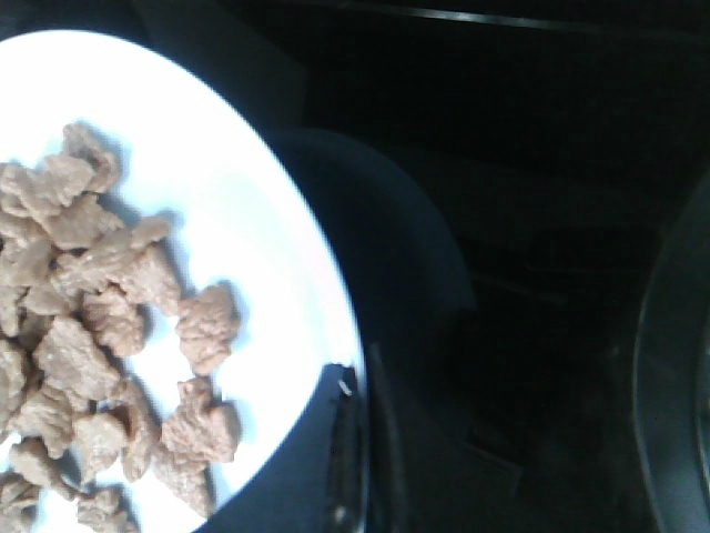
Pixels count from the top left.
**Edge to edge, how wide is the meat seen at (208, 327)? Report lengths in m. Answer in JSON.**
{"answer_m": 0.019}

**Kindly provide the distance between the plate seen at (198, 167) and the meat seen at (208, 327). Report lengths in m. Answer in JSON.**
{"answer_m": 0.045}

**What is the distance between the camera and the meat seen at (208, 327)? Report lengths in m. Answer in JSON.**
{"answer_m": 0.156}

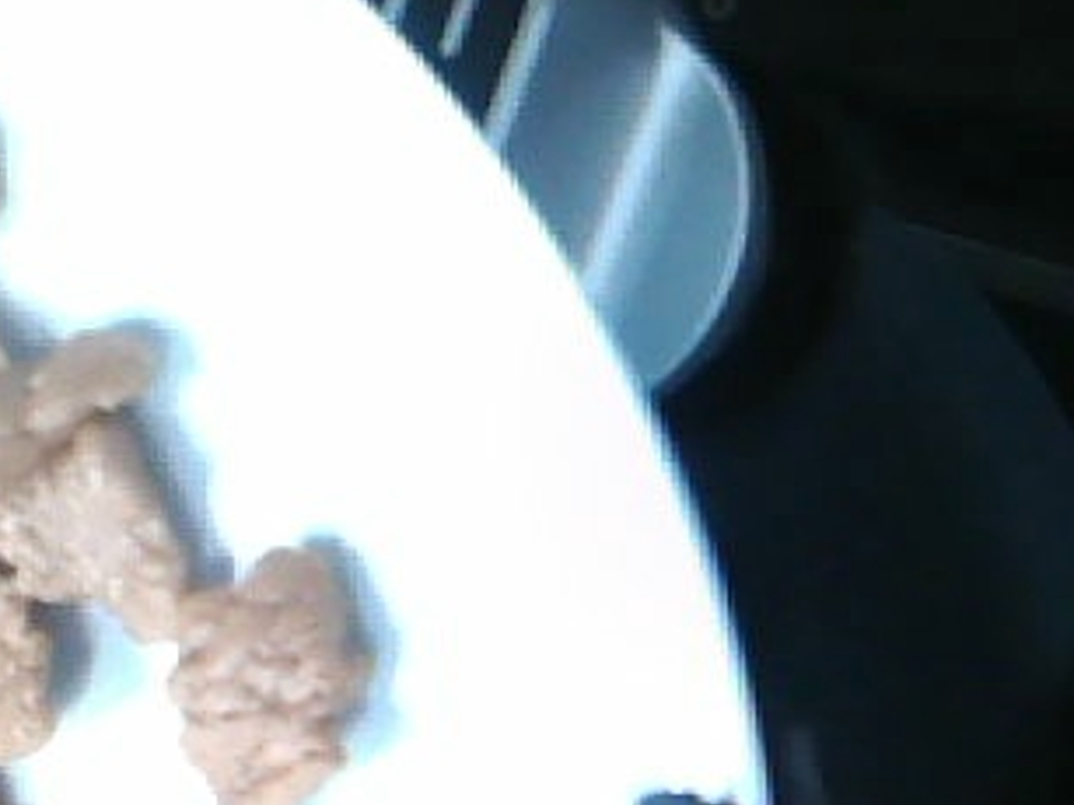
**Kindly provide the distance between the meat seen at (267, 680) and the plate seen at (243, 173). Report lengths in m. Answer in JSON.**
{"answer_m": 0.041}

**What is the distance between the camera and the plate? Report lengths in m. Answer in JSON.**
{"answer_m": 0.136}

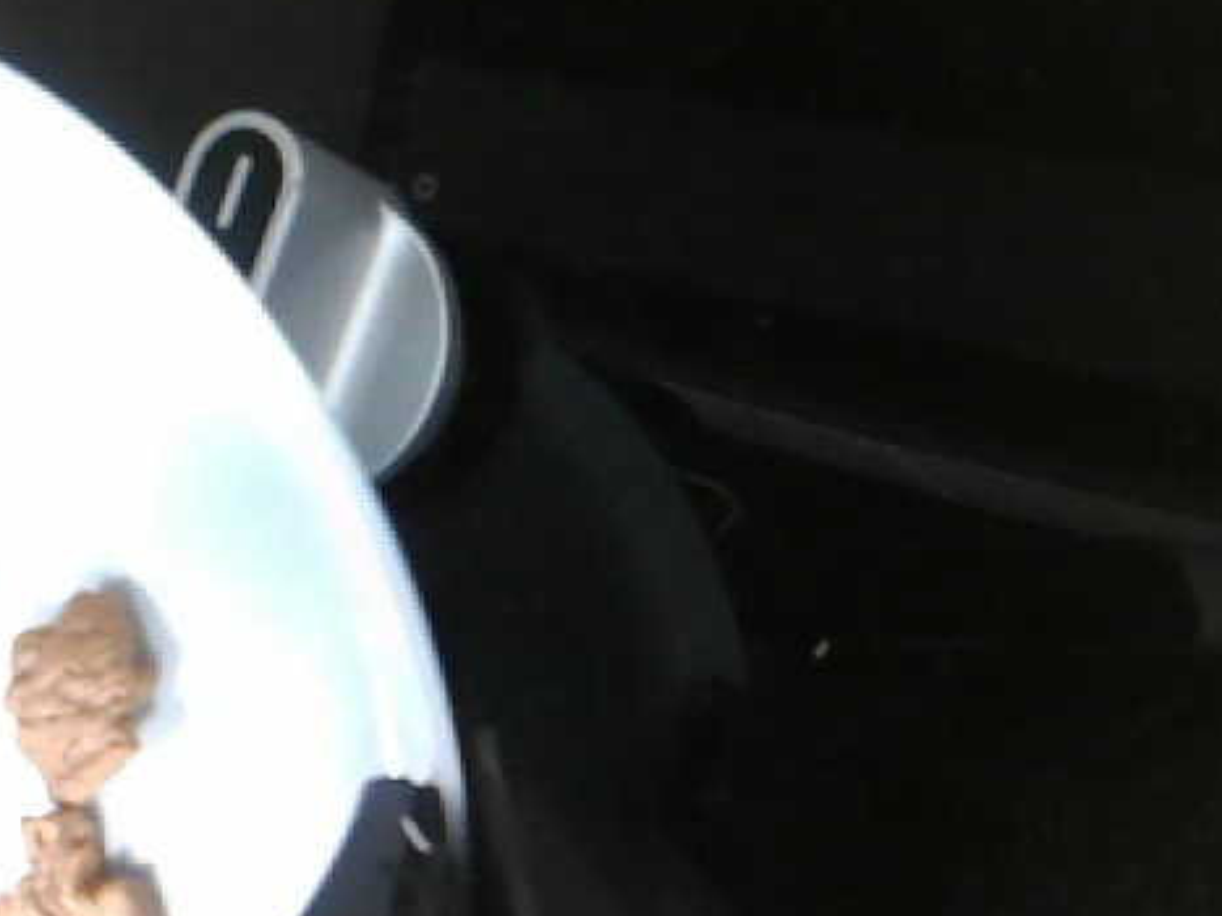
**What is the distance between the camera and the meat seen at (82, 668)? Report lengths in m. Answer in JSON.**
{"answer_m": 0.137}

